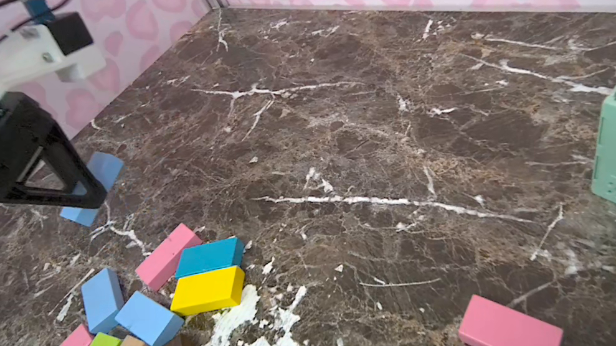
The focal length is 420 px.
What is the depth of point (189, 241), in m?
0.42
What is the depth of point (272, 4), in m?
0.79
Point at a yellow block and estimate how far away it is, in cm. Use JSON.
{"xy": [206, 292], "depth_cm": 37.0}
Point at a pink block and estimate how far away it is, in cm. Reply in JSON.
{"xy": [513, 336], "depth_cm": 27.1}
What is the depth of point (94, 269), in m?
0.45
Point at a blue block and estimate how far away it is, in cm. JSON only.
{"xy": [152, 323], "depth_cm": 36.6}
